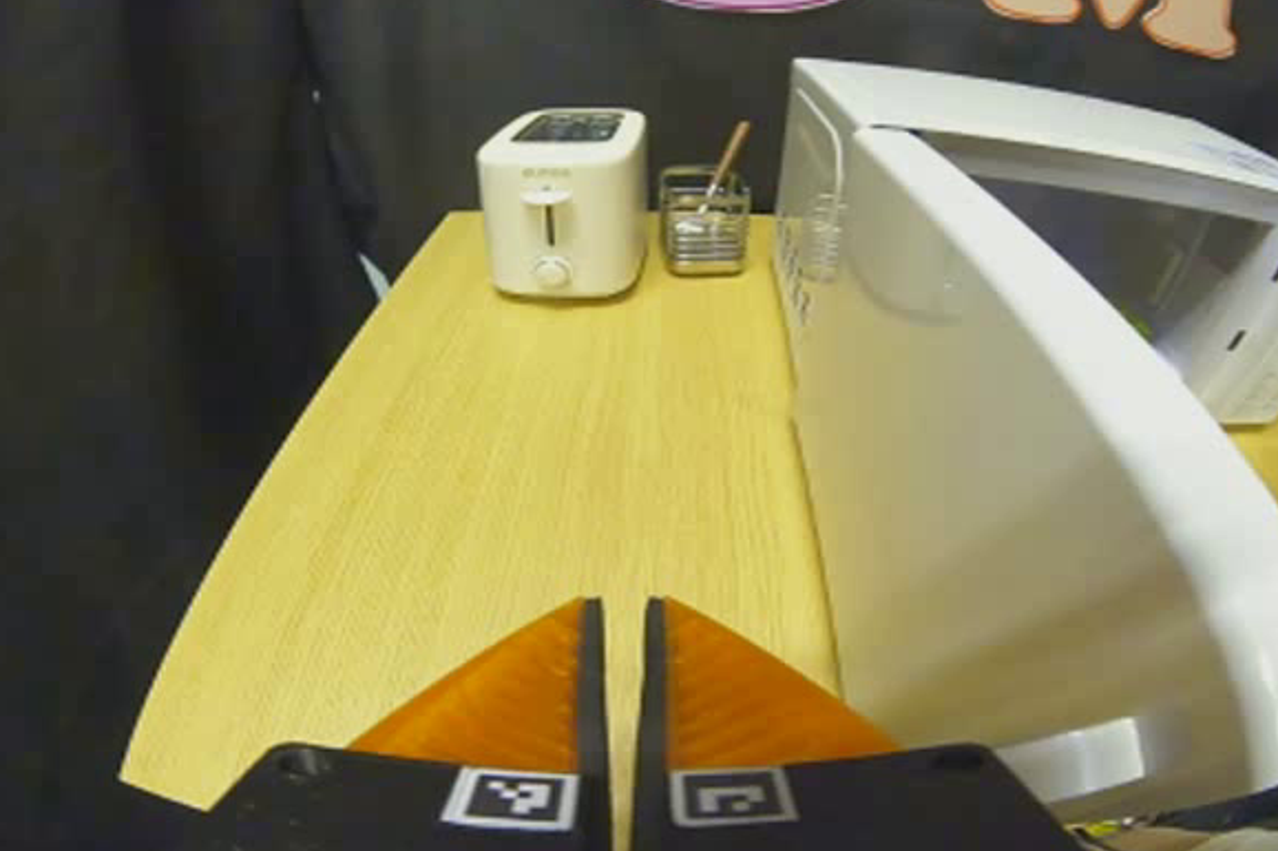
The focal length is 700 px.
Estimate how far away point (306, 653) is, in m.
0.312
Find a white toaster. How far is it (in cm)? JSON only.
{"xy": [562, 164], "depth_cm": 50.6}
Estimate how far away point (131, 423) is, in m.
0.488
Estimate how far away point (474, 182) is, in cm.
74.1
